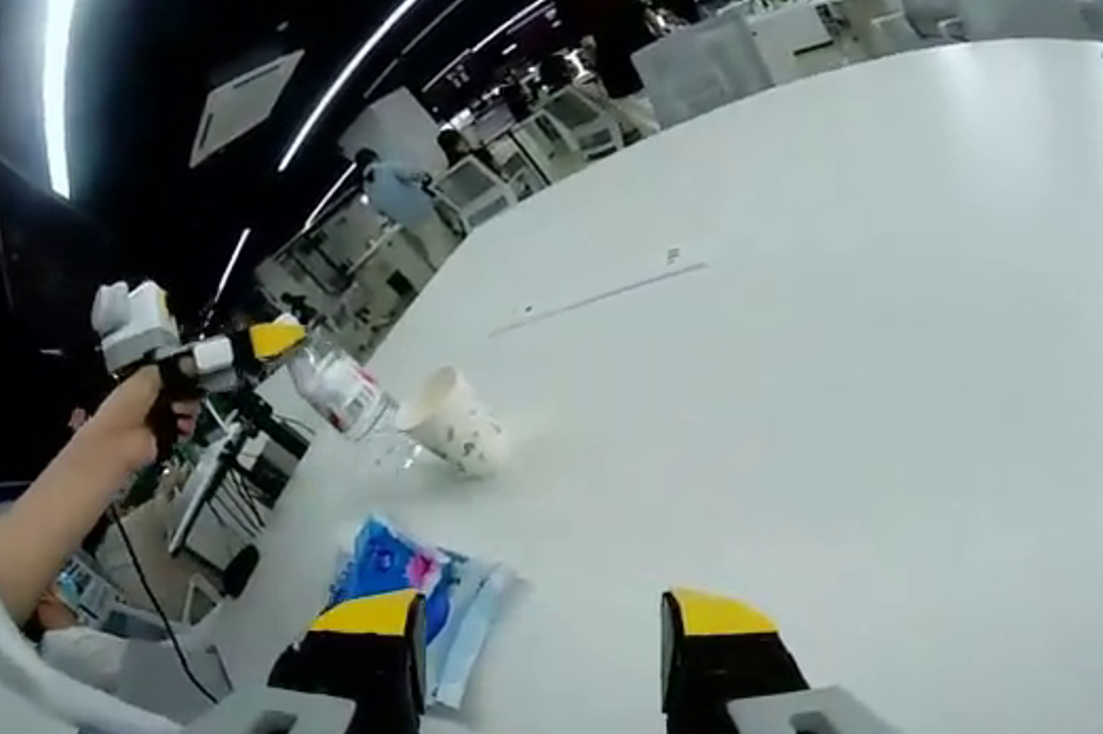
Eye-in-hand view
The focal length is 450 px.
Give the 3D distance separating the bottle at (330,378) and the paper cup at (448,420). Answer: 11.4 centimeters
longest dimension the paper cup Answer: 9.2 centimeters
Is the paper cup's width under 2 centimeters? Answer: no
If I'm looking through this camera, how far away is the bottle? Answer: 34.9 centimeters
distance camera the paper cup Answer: 33.3 centimeters
